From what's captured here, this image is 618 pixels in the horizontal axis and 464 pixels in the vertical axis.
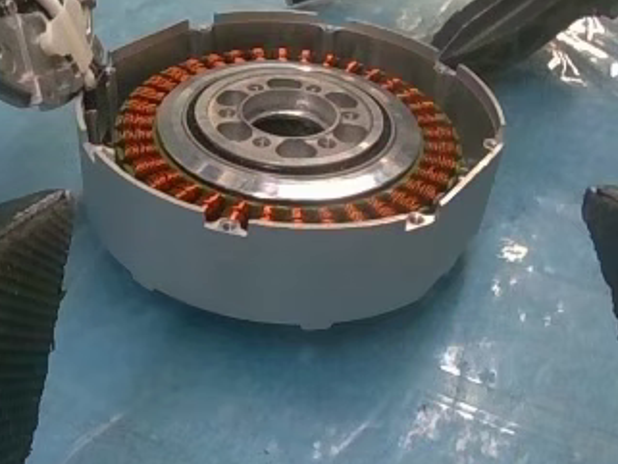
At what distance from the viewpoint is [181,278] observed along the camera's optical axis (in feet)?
0.496

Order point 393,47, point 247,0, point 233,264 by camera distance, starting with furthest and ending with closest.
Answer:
point 247,0
point 393,47
point 233,264

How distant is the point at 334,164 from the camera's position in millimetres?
168

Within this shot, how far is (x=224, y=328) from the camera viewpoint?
168 millimetres

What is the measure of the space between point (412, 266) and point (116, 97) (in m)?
0.087

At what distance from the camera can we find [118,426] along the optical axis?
148 millimetres

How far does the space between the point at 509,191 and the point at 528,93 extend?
62mm

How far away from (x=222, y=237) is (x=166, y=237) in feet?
0.041

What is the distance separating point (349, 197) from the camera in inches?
6.33

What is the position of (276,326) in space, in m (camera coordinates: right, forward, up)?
(-0.007, 0.170, -0.021)

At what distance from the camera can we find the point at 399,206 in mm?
162

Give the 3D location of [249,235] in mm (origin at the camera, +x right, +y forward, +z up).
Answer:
(-11, 141, -1)

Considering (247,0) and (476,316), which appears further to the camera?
(247,0)

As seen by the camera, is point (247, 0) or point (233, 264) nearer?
point (233, 264)

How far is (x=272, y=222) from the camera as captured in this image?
15.4 cm

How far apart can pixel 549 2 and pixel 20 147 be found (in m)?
0.165

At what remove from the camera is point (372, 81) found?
20.0 centimetres

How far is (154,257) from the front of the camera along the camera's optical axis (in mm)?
152

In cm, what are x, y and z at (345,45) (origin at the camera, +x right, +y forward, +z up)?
(1.0, 21.1, 5.3)

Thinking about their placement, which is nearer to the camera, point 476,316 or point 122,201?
point 122,201

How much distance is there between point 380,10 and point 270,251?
19.7cm

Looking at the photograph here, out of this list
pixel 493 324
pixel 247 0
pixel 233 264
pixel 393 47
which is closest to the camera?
pixel 233 264

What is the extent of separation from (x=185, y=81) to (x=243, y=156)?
0.040 metres
